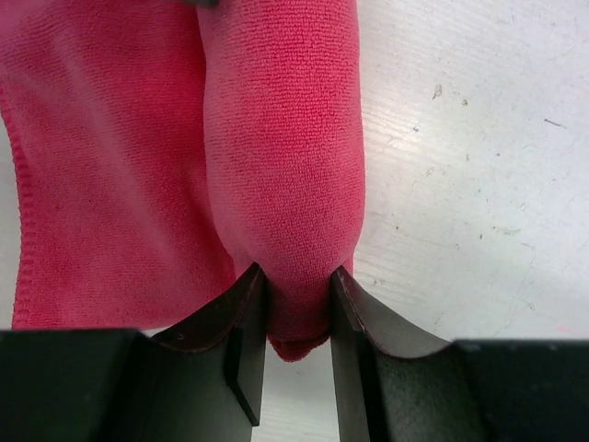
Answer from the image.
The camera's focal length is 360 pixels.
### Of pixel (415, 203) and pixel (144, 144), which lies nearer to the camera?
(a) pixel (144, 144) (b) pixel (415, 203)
(a)

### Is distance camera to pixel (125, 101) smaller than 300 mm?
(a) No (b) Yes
(b)

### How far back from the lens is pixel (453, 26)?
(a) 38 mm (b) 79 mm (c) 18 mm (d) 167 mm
(d)

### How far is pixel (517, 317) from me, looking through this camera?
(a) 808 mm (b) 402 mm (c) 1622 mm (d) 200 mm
(d)

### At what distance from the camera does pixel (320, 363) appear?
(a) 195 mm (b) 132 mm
(a)

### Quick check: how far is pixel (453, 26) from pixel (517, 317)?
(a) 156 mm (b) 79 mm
(a)

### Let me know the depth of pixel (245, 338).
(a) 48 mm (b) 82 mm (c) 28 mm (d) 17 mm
(b)

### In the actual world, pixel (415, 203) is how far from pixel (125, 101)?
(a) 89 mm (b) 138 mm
(b)

